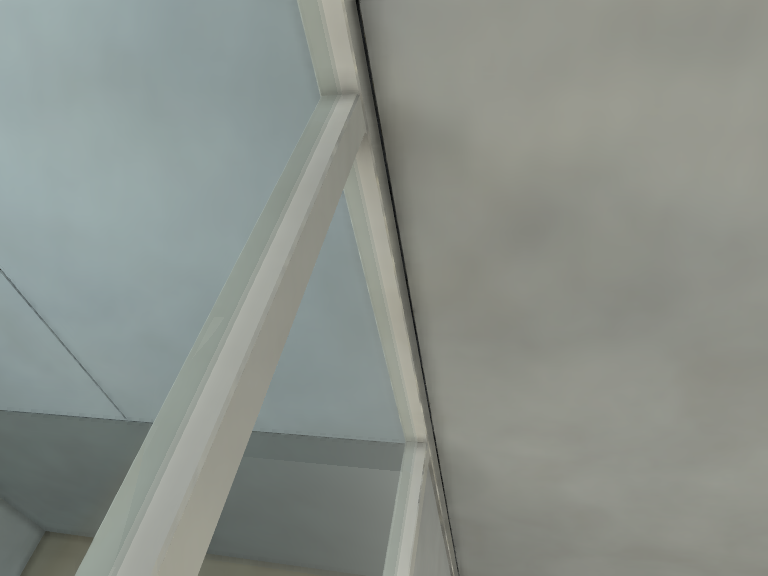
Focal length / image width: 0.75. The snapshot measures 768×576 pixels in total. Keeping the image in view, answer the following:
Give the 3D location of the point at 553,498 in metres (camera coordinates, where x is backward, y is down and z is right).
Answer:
(-1.706, 0.619, 0.498)

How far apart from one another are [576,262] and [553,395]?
0.422 meters

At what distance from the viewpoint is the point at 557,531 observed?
186.0 cm

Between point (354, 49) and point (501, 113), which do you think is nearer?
point (354, 49)

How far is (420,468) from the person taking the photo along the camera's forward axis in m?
1.474

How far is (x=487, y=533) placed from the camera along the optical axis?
1.968 meters

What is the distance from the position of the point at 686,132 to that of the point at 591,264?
283mm

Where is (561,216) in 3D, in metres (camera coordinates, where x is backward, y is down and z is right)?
(-0.983, -0.121, 0.301)

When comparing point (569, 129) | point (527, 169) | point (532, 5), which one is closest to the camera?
point (532, 5)

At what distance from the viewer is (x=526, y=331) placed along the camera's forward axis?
3.956 feet

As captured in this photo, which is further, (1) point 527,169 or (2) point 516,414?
(2) point 516,414

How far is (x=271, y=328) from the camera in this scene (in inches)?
22.11

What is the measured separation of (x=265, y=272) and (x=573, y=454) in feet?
3.929

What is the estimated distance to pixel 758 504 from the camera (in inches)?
60.16

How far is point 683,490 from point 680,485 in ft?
0.094

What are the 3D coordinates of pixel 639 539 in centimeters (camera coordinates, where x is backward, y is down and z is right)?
(-179.7, 77.9, 79.1)

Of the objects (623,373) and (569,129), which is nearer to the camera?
(569,129)

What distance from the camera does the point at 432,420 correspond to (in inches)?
59.77

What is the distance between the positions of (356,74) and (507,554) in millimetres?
1827

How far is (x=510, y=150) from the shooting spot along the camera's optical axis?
2.989ft

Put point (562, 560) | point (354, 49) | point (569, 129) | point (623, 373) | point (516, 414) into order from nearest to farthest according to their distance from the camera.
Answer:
1. point (354, 49)
2. point (569, 129)
3. point (623, 373)
4. point (516, 414)
5. point (562, 560)

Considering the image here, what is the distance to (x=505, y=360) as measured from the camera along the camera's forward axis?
4.220 feet

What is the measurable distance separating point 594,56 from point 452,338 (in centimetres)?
65.3
